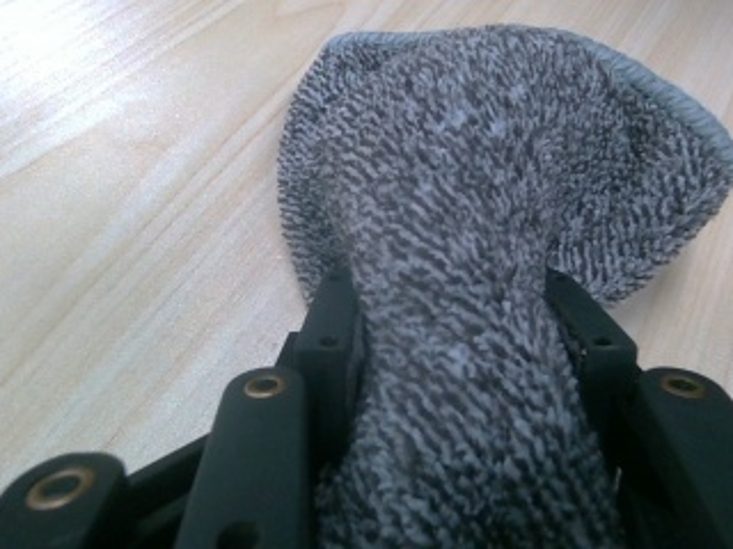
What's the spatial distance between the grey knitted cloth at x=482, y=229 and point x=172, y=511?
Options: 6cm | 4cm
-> 6cm
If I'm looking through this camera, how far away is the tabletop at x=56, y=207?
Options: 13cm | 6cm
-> 13cm
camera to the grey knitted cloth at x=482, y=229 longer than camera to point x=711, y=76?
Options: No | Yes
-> No
